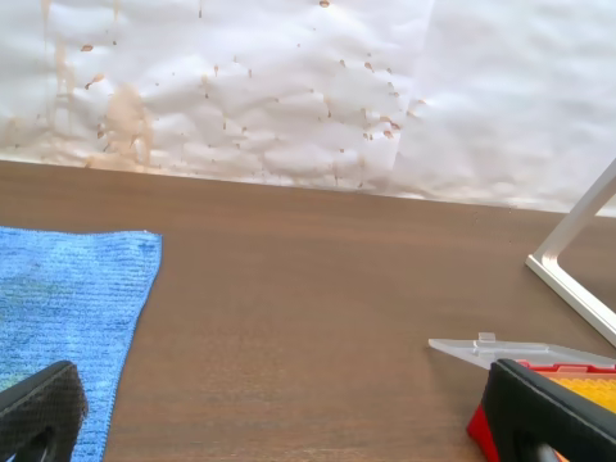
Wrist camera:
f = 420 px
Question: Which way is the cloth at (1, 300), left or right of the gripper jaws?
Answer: left

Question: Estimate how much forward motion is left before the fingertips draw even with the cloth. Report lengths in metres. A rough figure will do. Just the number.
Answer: 0.19

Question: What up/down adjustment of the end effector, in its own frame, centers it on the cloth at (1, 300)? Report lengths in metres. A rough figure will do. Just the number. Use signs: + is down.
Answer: 0.12

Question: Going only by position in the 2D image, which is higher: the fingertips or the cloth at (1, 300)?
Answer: the cloth at (1, 300)

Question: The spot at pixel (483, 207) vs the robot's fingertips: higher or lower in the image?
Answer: higher

